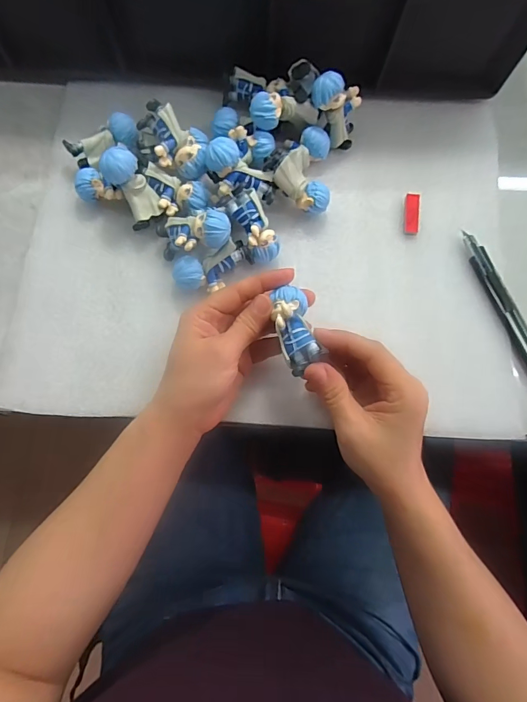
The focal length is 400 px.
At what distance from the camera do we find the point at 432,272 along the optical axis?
0.346 m

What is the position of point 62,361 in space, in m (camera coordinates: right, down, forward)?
(-0.159, 0.008, 0.316)

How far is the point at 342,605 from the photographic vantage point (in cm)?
43.0

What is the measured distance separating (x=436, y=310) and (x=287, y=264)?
0.130 m

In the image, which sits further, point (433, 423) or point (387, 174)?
point (387, 174)

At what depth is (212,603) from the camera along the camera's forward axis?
0.420 metres

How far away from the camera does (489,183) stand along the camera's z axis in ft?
1.202

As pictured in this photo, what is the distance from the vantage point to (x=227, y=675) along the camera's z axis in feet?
1.297

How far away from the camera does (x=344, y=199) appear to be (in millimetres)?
361

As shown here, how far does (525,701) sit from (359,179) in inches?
15.79

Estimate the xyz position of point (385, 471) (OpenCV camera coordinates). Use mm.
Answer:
(79, 78, 262)

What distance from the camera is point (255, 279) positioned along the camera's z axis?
10.74 inches

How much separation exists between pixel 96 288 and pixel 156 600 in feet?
1.050

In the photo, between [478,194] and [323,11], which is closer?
[323,11]

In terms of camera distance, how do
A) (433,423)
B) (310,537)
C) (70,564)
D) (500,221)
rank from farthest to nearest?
(310,537) → (500,221) → (433,423) → (70,564)

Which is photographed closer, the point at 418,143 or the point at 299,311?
the point at 299,311

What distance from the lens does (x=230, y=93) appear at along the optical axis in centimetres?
36.7

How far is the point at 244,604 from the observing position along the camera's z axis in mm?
421

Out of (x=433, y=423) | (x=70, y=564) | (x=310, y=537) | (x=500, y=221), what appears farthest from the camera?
(x=310, y=537)

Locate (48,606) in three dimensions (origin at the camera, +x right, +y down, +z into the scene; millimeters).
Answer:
(-133, 158, 251)

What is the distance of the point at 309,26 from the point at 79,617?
474 millimetres

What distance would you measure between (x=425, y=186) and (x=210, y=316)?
24.1 cm

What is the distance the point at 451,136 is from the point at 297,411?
301mm
